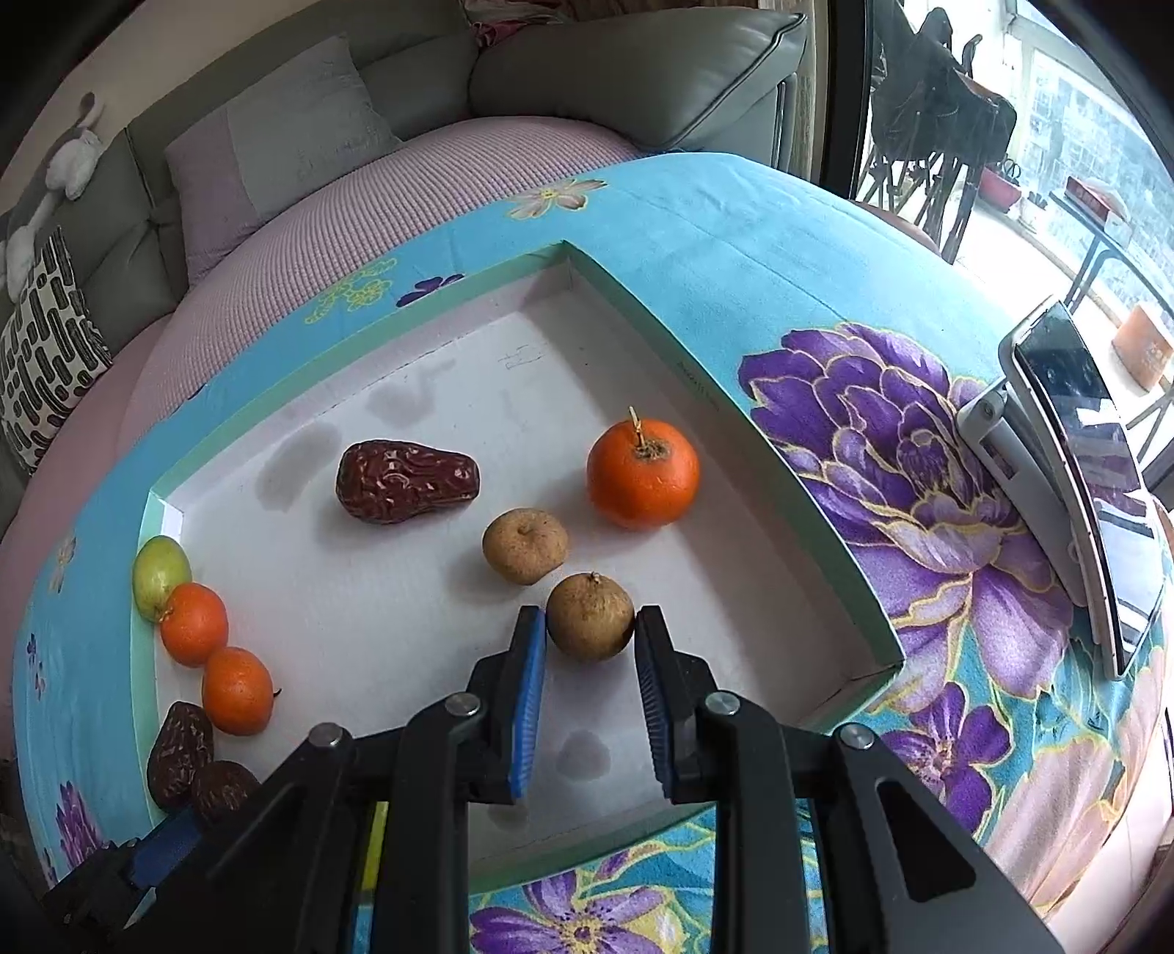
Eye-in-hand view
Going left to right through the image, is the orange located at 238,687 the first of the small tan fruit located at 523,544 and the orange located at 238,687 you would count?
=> yes
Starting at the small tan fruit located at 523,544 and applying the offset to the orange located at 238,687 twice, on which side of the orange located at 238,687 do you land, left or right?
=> left
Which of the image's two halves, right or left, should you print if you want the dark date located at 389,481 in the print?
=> left
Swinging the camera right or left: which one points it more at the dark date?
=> left
